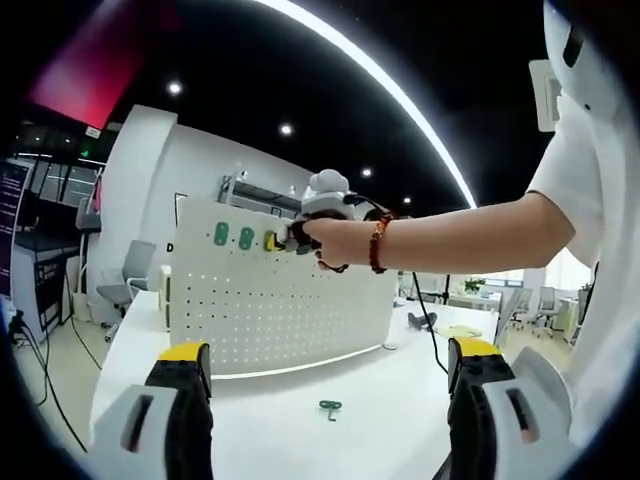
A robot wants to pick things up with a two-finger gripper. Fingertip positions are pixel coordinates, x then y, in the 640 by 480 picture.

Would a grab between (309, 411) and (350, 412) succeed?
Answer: No

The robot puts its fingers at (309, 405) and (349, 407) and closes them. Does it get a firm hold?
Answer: Yes

